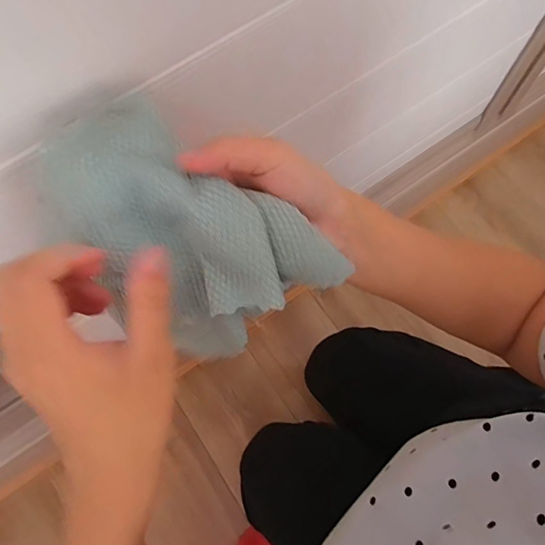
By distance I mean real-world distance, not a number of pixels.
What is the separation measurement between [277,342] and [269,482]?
0.332 metres

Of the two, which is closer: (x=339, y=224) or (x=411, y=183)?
(x=339, y=224)

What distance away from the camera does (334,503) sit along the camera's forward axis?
21.91 inches

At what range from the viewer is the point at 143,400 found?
0.655 feet

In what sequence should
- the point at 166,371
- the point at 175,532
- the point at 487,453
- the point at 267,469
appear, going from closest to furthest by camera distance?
the point at 166,371 → the point at 487,453 → the point at 267,469 → the point at 175,532

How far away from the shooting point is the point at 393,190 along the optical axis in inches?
38.43

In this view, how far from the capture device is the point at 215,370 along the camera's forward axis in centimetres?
84.0

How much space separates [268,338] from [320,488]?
0.334 meters

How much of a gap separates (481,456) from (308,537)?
350mm

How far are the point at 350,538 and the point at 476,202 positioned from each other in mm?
806

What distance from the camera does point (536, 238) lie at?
903 mm

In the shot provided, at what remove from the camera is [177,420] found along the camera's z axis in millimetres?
817

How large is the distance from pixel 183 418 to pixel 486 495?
660mm

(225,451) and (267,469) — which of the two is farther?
(225,451)

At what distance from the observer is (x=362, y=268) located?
0.951 feet

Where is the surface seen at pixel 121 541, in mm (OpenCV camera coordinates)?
(-76, 135, 218)

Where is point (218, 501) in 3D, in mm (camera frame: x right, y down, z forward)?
(-96, 409, 780)

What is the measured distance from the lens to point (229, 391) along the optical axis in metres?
0.837

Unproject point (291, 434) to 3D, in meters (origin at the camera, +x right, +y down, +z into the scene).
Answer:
(0.025, 0.212, 0.571)

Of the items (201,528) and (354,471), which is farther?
(201,528)

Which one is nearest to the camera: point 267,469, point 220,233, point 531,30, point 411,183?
point 220,233

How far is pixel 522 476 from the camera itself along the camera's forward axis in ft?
0.767

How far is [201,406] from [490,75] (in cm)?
77.8
